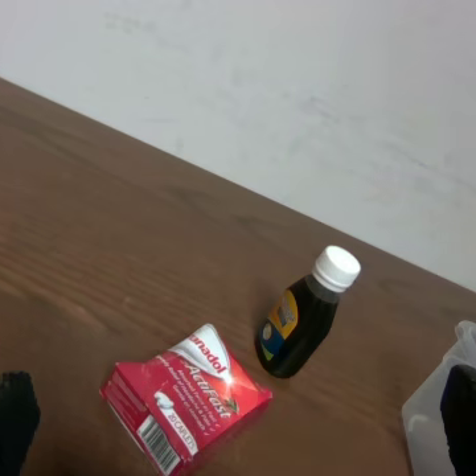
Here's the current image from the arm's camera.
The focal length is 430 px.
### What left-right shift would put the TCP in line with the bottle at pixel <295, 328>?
Right: 5.0 centimeters

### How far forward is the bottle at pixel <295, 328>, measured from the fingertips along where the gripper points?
19.1 centimeters

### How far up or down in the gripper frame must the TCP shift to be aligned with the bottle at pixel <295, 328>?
Down: 13.1 centimeters

